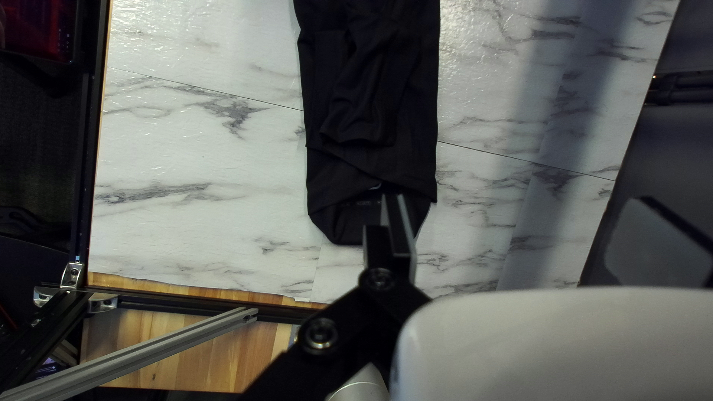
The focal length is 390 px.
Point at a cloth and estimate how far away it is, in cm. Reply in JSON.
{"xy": [367, 42], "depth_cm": 48.0}
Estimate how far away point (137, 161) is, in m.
0.506
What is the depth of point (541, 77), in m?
0.582
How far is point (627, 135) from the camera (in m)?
0.632
